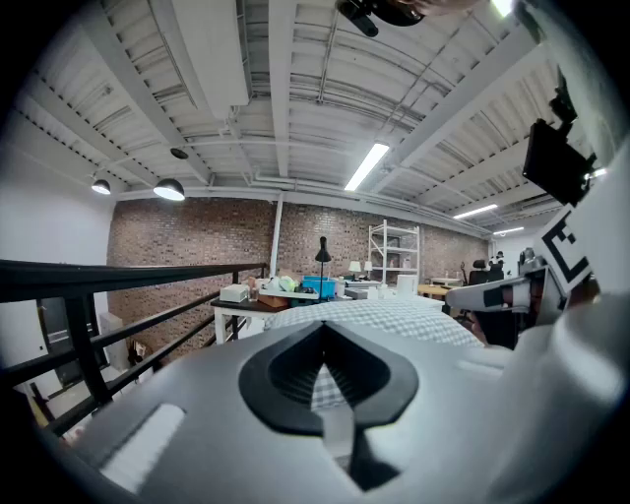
The depth at the cluttered desk seen at x=285, y=296 is 0.9 metres.
Between the cluttered desk seen at x=285, y=296 and the spot at pixel x=207, y=322, the distance is 0.6 metres.
A straight line from the spot at pixel x=381, y=122 to the spot at pixel x=266, y=145 would be 1.9 metres long.
The depth at the spot at pixel x=266, y=145 is 2.2 metres.
